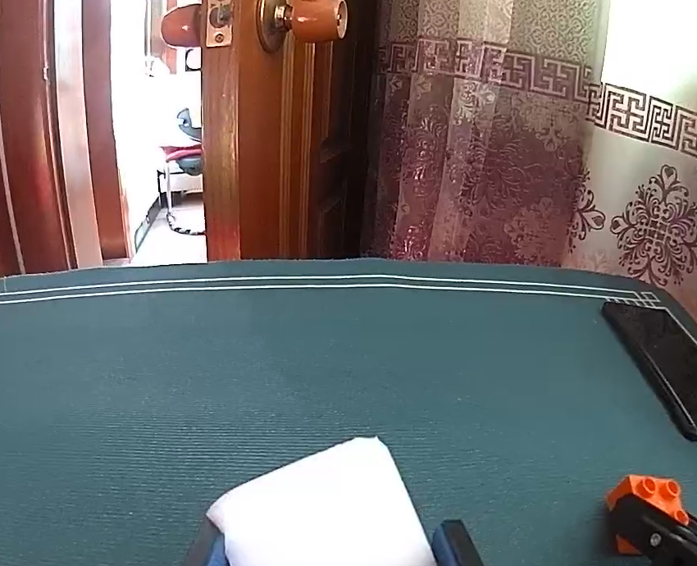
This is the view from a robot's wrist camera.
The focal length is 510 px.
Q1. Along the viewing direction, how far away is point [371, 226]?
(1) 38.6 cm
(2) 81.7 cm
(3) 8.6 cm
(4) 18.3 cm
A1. (2)

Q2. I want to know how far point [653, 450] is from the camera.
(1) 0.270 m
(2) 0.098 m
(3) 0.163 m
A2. (1)

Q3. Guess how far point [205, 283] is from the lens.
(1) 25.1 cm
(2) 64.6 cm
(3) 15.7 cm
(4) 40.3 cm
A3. (4)

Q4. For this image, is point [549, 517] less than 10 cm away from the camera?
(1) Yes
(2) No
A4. (2)

